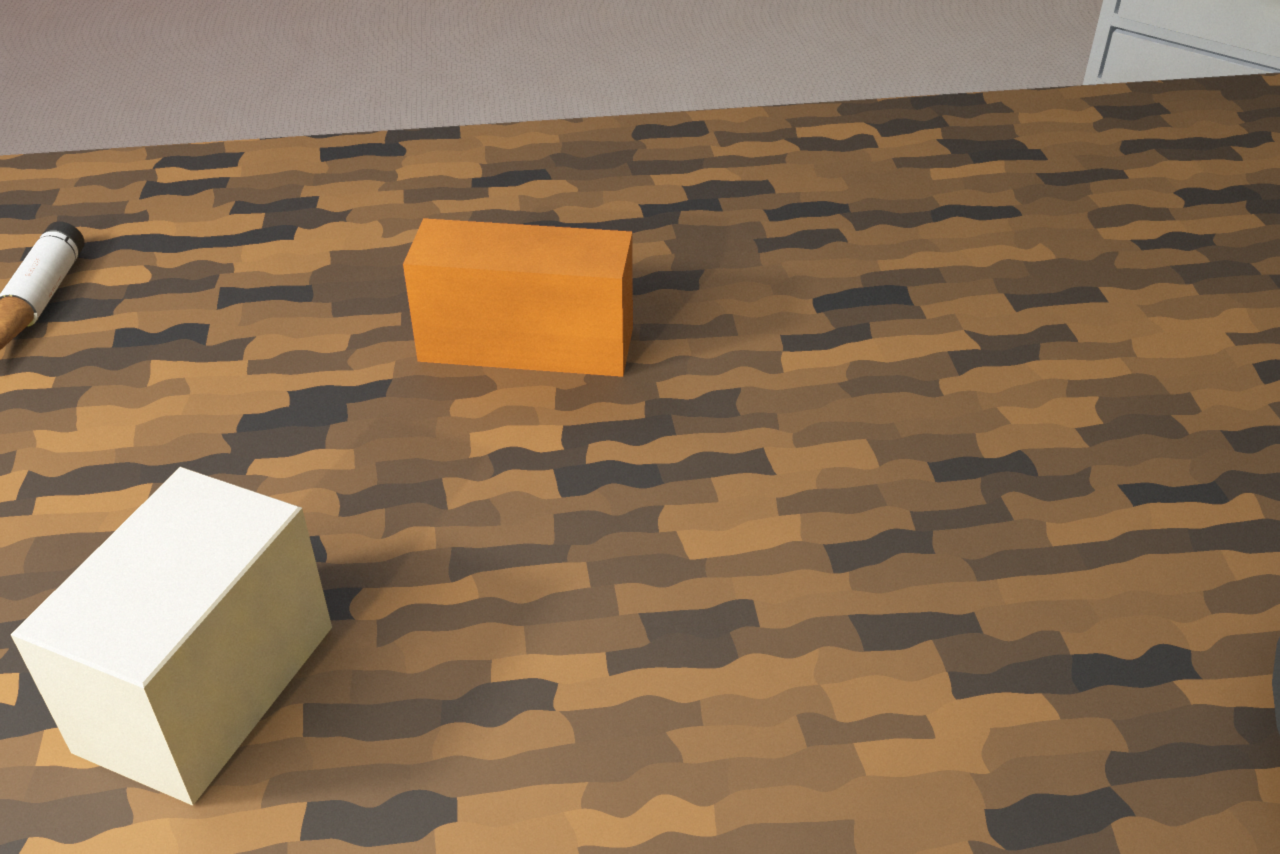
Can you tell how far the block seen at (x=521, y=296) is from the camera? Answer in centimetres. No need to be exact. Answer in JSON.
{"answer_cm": 48}

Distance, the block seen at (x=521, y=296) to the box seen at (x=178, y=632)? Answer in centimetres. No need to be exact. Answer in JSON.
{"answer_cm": 19}

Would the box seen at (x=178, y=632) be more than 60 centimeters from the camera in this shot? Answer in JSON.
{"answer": false}

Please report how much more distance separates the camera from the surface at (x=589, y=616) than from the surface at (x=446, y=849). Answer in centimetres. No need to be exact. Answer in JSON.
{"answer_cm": 6}

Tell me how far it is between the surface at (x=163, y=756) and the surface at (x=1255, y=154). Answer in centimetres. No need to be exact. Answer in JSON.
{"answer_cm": 55}

